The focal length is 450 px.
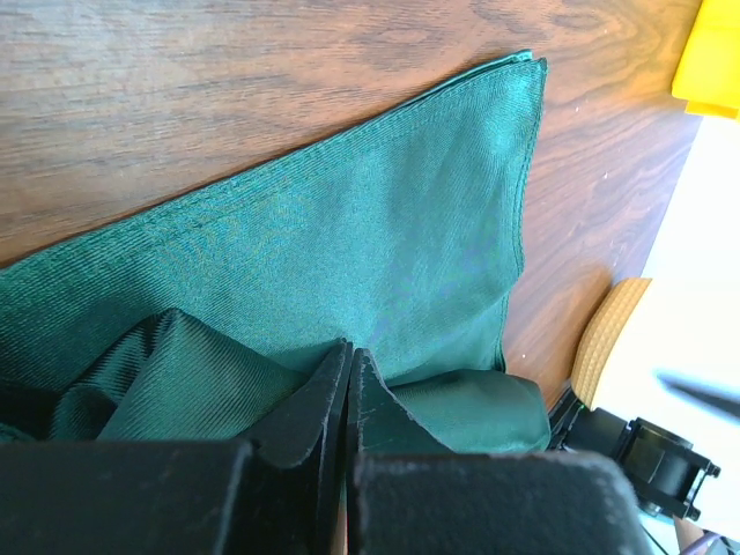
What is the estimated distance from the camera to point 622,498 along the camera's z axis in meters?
0.03

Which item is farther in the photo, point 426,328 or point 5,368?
point 426,328

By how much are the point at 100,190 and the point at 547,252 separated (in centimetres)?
25.4

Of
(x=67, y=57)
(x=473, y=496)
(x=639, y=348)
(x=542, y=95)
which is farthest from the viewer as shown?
(x=639, y=348)

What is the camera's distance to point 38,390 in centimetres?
8.2

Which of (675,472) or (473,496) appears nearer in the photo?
(473,496)

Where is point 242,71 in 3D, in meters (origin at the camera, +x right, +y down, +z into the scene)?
(-0.027, -0.042, 0.090)

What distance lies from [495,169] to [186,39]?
13.1cm

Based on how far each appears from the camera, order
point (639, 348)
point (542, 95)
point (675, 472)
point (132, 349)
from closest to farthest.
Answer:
1. point (132, 349)
2. point (542, 95)
3. point (675, 472)
4. point (639, 348)

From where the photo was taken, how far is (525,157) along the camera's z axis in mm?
195

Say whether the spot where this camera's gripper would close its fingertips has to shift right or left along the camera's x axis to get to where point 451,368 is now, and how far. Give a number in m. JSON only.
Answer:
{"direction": "right", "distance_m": 0.045}

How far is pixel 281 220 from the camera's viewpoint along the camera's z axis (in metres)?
0.11

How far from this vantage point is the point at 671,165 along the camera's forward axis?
0.51m

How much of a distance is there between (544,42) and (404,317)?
0.12 m

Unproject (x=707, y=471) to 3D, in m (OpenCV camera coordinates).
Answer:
(0.330, 0.190, 0.446)

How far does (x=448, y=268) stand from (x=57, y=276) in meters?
0.14

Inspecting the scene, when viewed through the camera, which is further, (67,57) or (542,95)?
(542,95)

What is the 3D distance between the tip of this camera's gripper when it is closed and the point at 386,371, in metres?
0.03

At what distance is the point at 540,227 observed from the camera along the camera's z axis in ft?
0.83

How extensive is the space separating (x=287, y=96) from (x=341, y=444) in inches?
2.94

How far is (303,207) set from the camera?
11.4 centimetres

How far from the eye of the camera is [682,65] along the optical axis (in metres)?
0.35

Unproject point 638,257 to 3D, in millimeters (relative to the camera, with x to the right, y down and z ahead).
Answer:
(341, -31, 584)

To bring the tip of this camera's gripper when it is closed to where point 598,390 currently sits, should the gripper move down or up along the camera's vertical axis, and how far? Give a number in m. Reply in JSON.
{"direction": "down", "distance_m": 0.089}

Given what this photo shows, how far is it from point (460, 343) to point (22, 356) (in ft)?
0.57

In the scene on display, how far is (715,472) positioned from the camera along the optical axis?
445mm

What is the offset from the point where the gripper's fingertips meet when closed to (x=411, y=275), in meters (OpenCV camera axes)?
(0.020, -0.026, 0.017)
